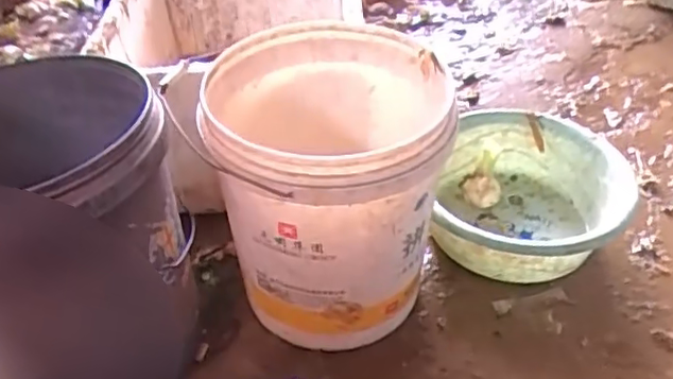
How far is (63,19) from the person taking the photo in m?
1.924

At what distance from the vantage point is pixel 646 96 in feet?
4.641

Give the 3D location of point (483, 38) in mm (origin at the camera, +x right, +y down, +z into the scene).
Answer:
(372, -382, 1647)

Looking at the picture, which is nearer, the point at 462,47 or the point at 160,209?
the point at 160,209

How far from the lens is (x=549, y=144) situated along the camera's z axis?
1.139 meters

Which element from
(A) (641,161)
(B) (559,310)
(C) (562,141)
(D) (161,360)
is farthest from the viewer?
(A) (641,161)

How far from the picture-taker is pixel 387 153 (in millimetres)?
670

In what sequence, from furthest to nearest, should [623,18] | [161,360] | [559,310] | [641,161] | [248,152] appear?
1. [623,18]
2. [641,161]
3. [559,310]
4. [161,360]
5. [248,152]

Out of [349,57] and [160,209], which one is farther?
[349,57]

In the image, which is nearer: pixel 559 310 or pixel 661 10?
pixel 559 310

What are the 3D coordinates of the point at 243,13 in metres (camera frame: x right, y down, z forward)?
(-0.230, -0.437, 1.603)

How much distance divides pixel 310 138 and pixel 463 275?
1.046ft

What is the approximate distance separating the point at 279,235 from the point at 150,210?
5.90 inches

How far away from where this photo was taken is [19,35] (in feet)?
5.785

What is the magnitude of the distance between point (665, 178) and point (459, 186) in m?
0.389

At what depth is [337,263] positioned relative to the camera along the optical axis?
2.575ft

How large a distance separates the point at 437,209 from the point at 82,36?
1.289 meters

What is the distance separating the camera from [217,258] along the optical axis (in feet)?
3.416

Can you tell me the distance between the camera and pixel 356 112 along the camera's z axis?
37.92 inches

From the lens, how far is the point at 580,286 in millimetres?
1006

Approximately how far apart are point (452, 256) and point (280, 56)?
1.324 ft

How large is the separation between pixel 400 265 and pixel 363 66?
288 mm

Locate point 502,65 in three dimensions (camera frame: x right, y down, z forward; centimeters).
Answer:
(38.5, -28.8, 150.9)
